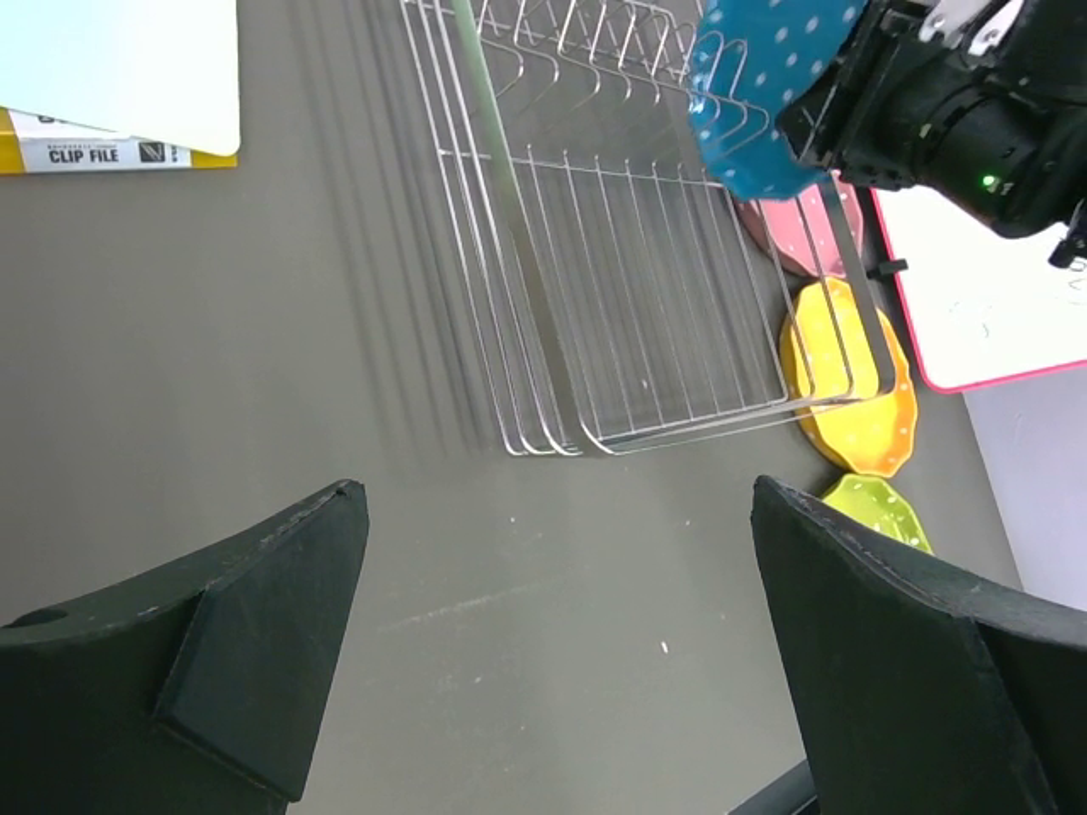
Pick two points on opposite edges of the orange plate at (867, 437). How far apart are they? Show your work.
True span ≈ 19.0 cm
Edges: (819, 284), (881, 476)
Span in the image = √((881 - 819)² + (476 - 284)²) = 202 px
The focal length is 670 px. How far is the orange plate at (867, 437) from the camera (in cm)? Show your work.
Depth = focal length · true span / span in the image = 670 · 19.0 / 202 = 63.0 cm
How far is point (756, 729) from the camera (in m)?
0.476
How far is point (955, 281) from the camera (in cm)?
70.9
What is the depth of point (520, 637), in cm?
39.0
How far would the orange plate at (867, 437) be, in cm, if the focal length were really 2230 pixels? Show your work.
Depth = focal length · true span / span in the image = 2230 · 19.0 / 202 = 209.8 cm
